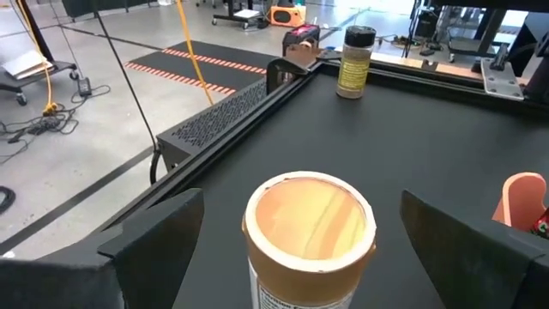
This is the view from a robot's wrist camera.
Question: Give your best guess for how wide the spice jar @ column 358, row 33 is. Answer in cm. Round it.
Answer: 4 centimeters

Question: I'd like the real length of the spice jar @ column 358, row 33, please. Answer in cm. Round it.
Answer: 11 centimeters

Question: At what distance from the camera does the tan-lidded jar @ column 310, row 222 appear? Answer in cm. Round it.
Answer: 13 centimeters

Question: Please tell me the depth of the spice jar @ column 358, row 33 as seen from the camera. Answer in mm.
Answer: 410 millimeters

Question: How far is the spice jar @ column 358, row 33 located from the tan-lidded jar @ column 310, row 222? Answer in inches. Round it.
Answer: 15 inches

